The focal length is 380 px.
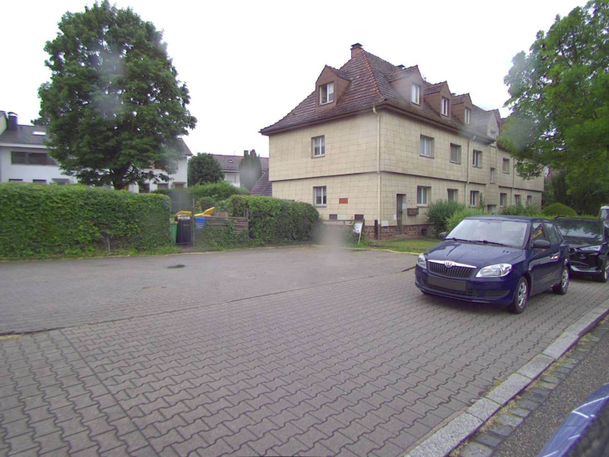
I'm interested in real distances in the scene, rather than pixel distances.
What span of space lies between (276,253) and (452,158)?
49.7ft

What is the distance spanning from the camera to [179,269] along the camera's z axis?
903 centimetres

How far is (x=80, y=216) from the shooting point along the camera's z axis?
1108cm

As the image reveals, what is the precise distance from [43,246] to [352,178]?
13648 millimetres

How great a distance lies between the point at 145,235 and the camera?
12.5 m

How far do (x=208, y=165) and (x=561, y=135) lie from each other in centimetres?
4403

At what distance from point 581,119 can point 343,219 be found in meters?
9.49

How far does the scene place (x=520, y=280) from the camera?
19.0 ft

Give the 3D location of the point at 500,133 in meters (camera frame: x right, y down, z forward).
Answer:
(8.44, -3.95, 16.87)

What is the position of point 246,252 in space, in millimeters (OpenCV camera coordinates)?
(-2129, 840, 13655)

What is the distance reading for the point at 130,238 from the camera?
1216 centimetres

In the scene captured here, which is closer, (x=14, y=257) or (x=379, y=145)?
(x=14, y=257)

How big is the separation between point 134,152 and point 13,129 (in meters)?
23.8

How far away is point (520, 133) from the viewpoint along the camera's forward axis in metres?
14.7

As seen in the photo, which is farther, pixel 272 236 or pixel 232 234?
pixel 272 236

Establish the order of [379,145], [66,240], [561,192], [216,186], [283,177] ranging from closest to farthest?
1. [66,240]
2. [379,145]
3. [283,177]
4. [216,186]
5. [561,192]

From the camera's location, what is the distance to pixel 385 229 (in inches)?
722

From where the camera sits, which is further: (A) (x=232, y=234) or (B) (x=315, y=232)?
(B) (x=315, y=232)

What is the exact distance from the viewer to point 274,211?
54.6ft

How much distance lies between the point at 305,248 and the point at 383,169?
5.70 metres

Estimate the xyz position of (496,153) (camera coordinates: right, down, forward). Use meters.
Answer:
(13.93, -5.27, 28.37)

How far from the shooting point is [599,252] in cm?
923

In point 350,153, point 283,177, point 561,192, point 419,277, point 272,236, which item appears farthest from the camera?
point 561,192
